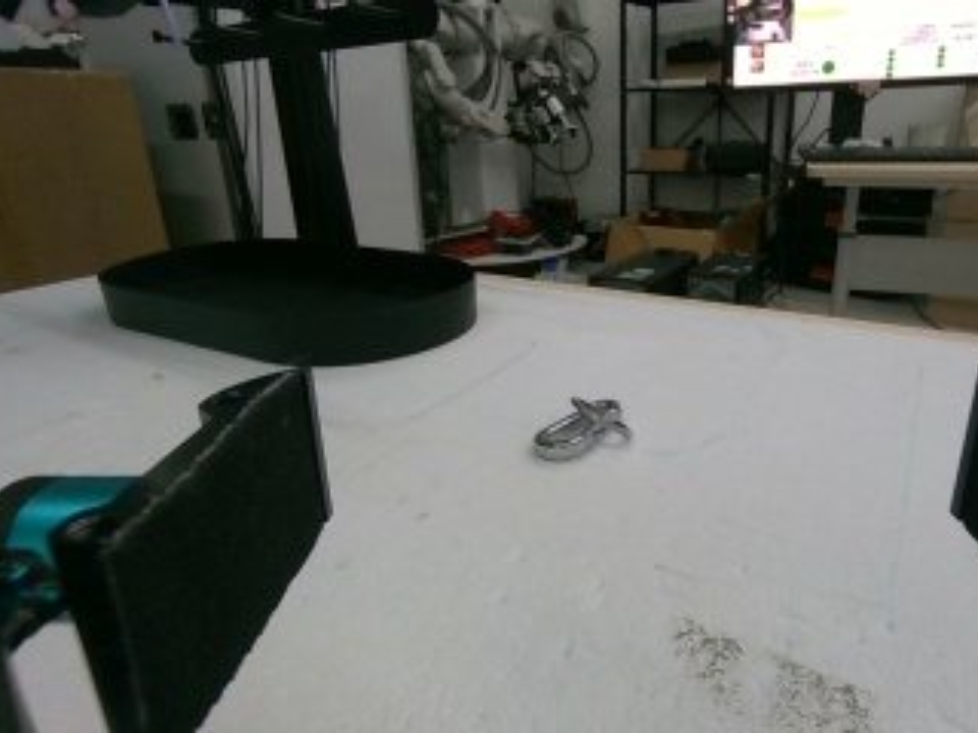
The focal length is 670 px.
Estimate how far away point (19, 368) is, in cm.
38.0
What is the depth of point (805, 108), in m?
2.894
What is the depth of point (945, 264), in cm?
166.1
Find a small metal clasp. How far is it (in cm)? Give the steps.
Pixel: (582, 429)
Edge pixels: (533, 441), (621, 414)
Size in pixels = sqrt((621 - 533)^2 + (441 - 414)^2) = 92 px
Real size: about 4.0 cm
Distance = focal length * real size / size in pixels = 670 * 4.0 / 92 = 29.1 cm
